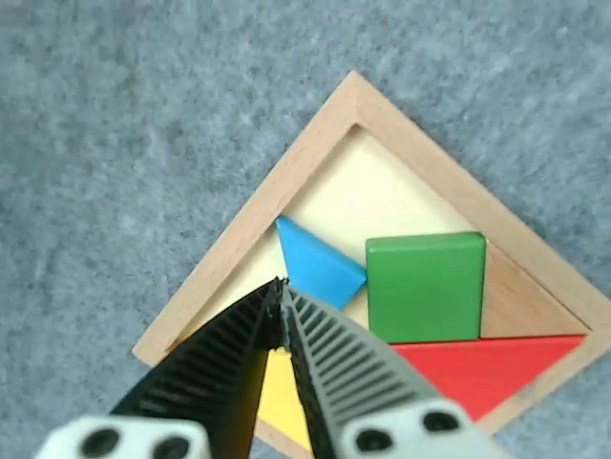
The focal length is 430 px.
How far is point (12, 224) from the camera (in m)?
0.150
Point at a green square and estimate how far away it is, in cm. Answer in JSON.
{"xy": [425, 288], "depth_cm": 13.7}
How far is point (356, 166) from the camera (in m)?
0.131
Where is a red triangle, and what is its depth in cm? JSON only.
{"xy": [487, 367], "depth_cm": 14.5}
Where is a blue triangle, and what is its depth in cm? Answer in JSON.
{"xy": [320, 269], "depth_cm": 13.7}
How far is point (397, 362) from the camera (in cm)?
9.2
